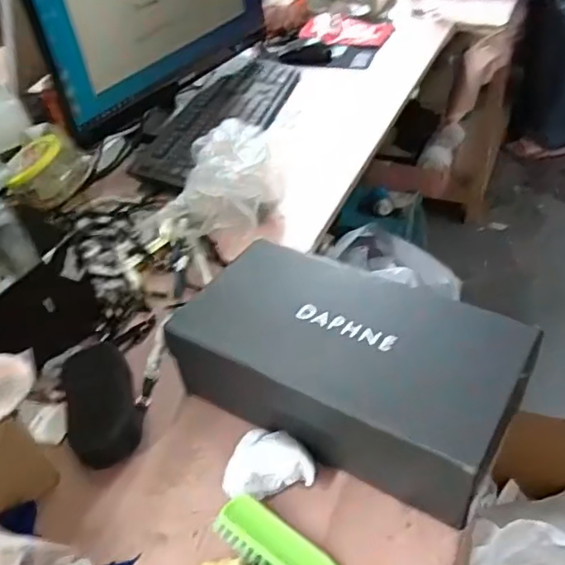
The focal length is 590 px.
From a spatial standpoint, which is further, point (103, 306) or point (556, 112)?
point (556, 112)

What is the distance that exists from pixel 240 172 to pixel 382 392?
35.9cm

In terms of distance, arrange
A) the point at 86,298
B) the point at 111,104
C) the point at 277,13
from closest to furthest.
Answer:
the point at 86,298
the point at 111,104
the point at 277,13

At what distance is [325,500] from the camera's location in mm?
500

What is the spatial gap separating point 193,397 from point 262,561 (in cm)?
19.1

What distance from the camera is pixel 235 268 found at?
0.60 meters

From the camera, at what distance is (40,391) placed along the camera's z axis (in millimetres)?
615

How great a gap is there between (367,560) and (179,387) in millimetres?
249

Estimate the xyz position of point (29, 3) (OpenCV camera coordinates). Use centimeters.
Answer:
(-32.2, -35.4, 75.2)

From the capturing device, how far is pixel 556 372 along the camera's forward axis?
1.46 metres

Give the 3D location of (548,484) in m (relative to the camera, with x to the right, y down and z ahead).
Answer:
(0.450, 0.343, 1.003)

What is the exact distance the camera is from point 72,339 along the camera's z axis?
2.149ft

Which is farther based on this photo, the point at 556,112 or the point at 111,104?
the point at 556,112

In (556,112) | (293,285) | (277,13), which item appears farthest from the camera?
(556,112)

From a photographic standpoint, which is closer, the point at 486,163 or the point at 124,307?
the point at 124,307

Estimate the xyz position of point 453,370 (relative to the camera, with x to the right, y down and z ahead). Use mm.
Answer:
(137, 71, 475)

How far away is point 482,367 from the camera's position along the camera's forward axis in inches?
18.48

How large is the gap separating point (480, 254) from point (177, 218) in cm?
121.8

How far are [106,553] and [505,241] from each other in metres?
1.57

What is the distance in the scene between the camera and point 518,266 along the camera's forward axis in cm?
163.6

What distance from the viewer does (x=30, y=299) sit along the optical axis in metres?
0.60

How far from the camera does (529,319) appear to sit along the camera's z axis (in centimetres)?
152.2

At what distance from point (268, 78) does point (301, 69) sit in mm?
89
